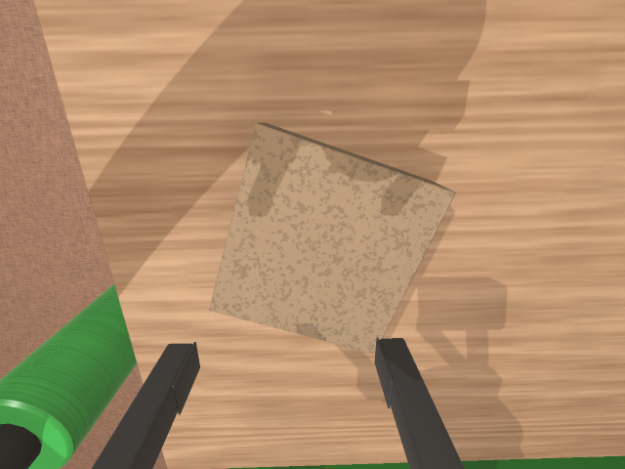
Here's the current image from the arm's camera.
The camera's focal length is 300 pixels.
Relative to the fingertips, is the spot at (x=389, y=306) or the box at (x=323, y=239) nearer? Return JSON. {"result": "box at (x=323, y=239)"}
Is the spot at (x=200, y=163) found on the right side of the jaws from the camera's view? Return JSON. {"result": false}
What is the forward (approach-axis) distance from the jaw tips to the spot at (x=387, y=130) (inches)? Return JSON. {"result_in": 4.5}
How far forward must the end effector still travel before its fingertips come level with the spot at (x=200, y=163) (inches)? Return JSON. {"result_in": 4.5}
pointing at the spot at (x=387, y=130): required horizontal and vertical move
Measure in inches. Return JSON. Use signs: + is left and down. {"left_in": -2.3, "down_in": -2.7}
